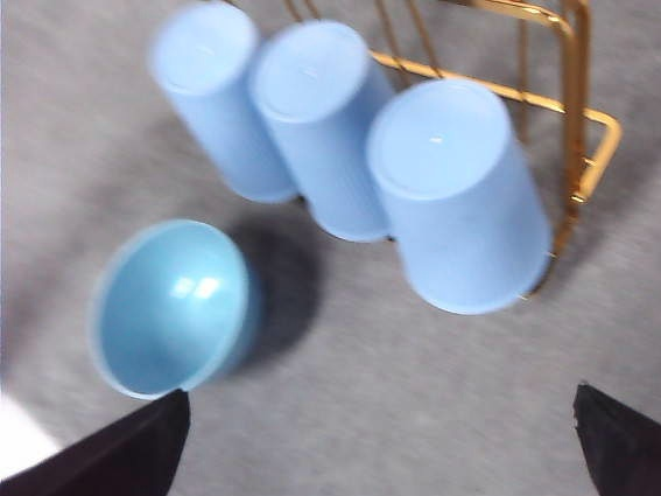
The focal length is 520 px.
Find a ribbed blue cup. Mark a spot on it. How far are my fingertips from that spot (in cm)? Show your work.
Where the fingertips would meet: at (386, 404), depth ≈ 12.3 cm
Ribbed blue cup: at (470, 224), depth ≈ 21.4 cm
Ahead = object depth - fingertip depth = 21.4 - 12.3 = 9.1 cm
Right of the fingertips ≈ 3.5 cm
Down from the fingertips ≈ -5.2 cm
Distance = √(ahead² + right² + down²) = √(9.1² + 3.5² + (-5.2)²) = 11.0 cm
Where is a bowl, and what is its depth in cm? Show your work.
Pixel: (177, 306)
Opposite edges: (92, 346), (250, 269)
Span in the image = √((250 - 92)² + (346 - 269)²) = 176 px
True span ≈ 12.2 cm
Distance from the camera = focal length × true span / span in the image = 520 × 12.2 / 176 = 36.0 cm
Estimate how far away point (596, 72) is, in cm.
34.4
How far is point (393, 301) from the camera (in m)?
0.351
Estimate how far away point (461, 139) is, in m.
0.204
